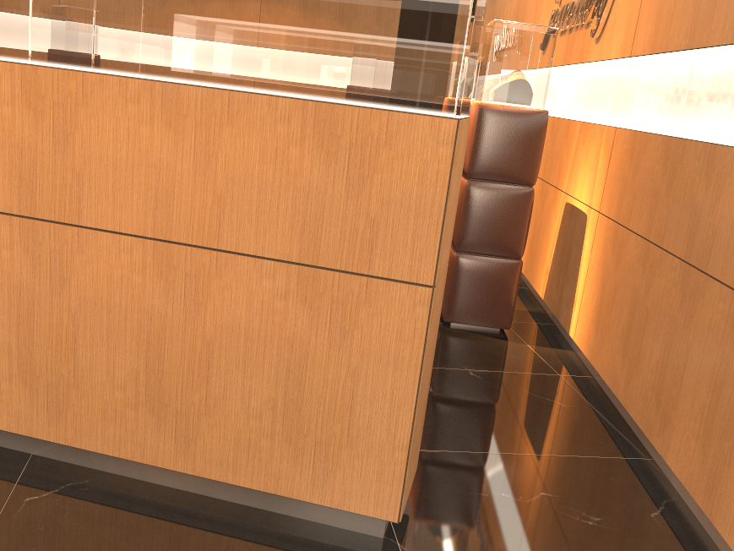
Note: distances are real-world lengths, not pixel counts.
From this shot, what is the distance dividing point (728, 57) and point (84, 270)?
2696 mm

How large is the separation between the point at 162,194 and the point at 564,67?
14.4 feet

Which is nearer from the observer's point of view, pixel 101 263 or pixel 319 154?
pixel 319 154

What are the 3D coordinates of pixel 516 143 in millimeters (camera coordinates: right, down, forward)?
(947, -839, 4769)

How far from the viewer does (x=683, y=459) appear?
3.09 m

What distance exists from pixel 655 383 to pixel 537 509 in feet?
3.07

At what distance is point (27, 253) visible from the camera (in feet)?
8.52

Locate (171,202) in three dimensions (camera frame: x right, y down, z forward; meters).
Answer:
(-0.64, -0.24, 2.44)

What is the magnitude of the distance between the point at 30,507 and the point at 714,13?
3.39 metres

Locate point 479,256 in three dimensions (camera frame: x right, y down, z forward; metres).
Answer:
(0.74, -0.13, 4.97)

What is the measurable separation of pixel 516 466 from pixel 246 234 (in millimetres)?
1645

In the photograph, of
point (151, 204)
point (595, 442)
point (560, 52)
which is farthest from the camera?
point (560, 52)

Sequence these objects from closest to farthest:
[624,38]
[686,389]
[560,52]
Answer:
[686,389]
[624,38]
[560,52]

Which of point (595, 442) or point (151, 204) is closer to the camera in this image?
point (151, 204)

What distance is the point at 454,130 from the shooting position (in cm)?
221

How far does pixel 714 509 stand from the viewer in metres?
2.80

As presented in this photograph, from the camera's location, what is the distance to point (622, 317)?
3979 mm

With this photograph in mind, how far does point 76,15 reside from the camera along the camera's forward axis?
238 cm

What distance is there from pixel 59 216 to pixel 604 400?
2989 mm

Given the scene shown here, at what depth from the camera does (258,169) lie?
7.74 feet

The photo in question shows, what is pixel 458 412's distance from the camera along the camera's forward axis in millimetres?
3735

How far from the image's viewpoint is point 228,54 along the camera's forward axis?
2.31 metres

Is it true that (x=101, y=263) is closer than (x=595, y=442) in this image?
Yes
